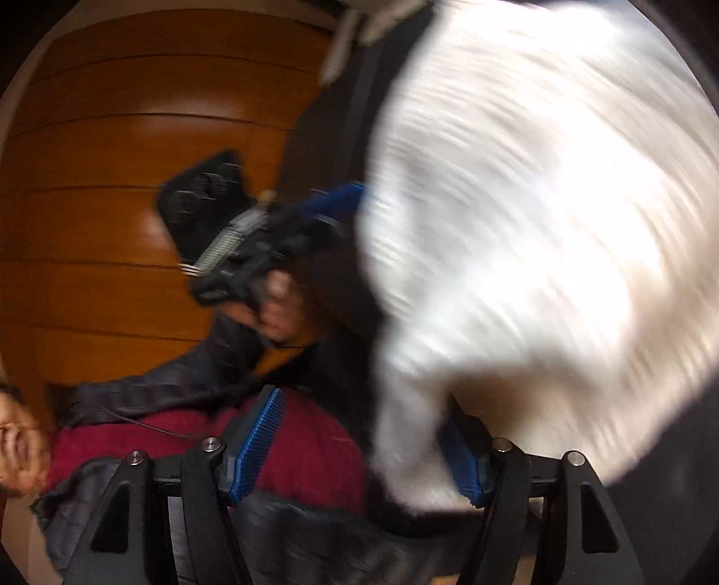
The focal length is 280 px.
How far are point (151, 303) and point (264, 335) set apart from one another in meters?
1.08

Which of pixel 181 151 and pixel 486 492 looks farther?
pixel 181 151

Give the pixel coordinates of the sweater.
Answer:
(539,225)

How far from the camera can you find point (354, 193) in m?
0.18

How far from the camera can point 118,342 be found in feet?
3.14

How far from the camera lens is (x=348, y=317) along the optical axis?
32.3cm

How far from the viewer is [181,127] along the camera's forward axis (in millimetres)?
848

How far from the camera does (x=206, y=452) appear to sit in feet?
0.24

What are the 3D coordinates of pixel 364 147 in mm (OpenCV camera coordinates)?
(15, -224, 322)

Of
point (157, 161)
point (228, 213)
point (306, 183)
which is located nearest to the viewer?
point (228, 213)

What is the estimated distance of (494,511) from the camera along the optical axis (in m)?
0.05

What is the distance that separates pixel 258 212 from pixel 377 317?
152 mm

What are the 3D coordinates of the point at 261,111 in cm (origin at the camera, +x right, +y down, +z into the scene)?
(-42.7, -94.7, 98.2)

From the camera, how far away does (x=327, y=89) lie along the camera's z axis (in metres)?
0.52

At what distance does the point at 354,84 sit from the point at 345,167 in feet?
0.60

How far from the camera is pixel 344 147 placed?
0.38 m

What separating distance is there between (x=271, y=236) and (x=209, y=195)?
99 mm

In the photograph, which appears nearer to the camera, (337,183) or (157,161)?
(337,183)
